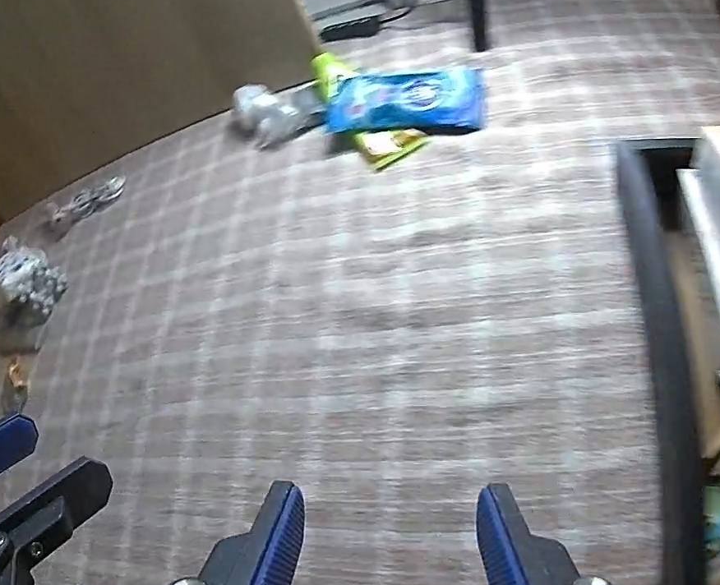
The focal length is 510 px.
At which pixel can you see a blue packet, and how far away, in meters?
(407, 99), 0.363 meters

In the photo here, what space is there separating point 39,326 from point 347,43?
0.420m

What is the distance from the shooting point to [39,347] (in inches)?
17.23

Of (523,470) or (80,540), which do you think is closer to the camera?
(523,470)

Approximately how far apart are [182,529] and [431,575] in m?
0.163

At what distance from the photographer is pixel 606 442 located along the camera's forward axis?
220 mm

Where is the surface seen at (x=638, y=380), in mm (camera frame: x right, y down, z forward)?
(142, 41, 229)

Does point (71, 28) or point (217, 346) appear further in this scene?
point (71, 28)

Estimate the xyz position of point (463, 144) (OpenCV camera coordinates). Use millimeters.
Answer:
(71, -107, 346)

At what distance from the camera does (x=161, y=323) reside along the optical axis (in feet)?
1.228

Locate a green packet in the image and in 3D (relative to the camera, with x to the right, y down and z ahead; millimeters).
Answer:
(334,71), at (-24, -191, 406)

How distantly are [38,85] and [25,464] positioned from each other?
412mm

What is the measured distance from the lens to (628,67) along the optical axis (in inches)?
13.05

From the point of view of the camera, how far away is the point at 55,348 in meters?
0.425

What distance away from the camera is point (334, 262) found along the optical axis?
33.6 centimetres

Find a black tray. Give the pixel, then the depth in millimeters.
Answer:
(662,342), 191 millimeters

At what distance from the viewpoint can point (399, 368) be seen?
28.2 cm

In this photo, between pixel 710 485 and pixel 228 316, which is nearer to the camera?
pixel 710 485

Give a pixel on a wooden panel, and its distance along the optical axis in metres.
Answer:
(84, 21), 0.407 metres

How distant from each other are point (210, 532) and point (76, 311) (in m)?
0.273

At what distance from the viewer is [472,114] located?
1.132 feet
